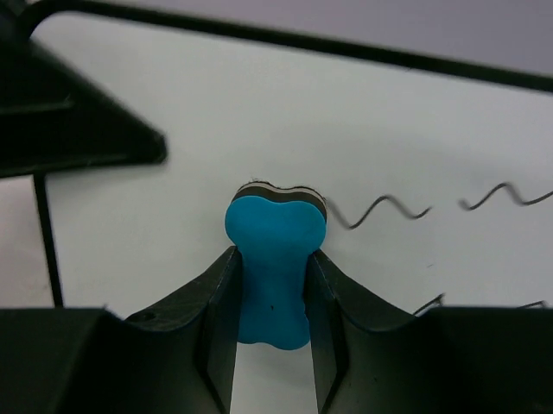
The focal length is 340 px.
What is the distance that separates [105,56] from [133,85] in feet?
0.053

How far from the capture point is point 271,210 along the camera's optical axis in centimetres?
13.3

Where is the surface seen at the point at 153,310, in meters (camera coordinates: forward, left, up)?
(0.078, 0.028, -0.024)

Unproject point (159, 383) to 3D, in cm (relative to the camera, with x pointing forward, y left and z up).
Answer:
(4.8, 1.6, -2.5)

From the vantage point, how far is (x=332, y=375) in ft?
0.230

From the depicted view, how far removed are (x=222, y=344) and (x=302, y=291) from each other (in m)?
0.057

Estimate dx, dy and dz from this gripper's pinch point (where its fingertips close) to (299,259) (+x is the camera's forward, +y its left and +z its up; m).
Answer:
(-0.017, -0.013, -0.002)

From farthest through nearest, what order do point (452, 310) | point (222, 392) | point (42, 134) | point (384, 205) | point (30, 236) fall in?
point (30, 236), point (384, 205), point (42, 134), point (222, 392), point (452, 310)

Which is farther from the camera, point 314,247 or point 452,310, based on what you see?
point 314,247

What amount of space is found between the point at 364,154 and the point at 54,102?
12.9cm

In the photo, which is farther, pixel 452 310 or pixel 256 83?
pixel 256 83

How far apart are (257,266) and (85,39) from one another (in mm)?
118

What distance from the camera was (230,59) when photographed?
144 millimetres

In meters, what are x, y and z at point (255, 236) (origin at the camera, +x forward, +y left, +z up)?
(0.134, 0.008, -0.012)

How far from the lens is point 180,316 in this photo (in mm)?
72

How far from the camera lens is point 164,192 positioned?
0.159 meters

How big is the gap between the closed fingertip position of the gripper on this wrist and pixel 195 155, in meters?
0.053

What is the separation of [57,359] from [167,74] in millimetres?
135

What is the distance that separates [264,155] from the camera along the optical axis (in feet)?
0.506

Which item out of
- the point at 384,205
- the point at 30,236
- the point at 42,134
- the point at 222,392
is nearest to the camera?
the point at 222,392

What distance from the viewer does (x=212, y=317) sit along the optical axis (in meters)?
0.074

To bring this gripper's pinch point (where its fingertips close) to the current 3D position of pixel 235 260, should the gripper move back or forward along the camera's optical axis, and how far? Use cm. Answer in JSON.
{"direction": "back", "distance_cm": 2.7}

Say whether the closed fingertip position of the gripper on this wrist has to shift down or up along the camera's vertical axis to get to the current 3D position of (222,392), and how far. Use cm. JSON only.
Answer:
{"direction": "down", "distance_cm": 2.8}

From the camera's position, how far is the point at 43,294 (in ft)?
0.988

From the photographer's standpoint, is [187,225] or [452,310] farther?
[187,225]

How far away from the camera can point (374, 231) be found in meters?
0.164

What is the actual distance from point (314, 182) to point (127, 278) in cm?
11.4
